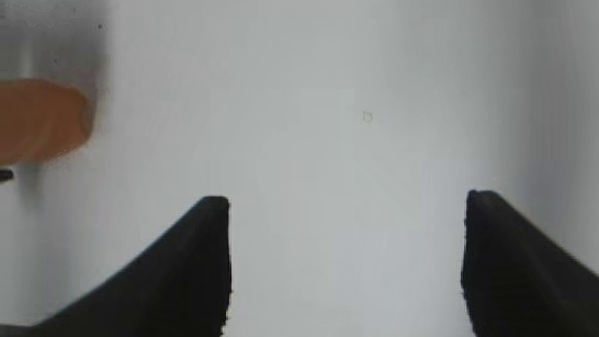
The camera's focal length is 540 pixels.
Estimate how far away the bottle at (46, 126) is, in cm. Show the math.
Actual span ≈ 5.7 cm
Edge pixels: (46, 80), (46, 161)
Span in the image = 161 - 80 = 81 px
Distance = focal length × actual span / span in the image = 540 × 5.7 / 81 = 38.0 cm
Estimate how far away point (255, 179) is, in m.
0.39
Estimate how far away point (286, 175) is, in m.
0.38
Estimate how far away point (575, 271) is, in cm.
8.6
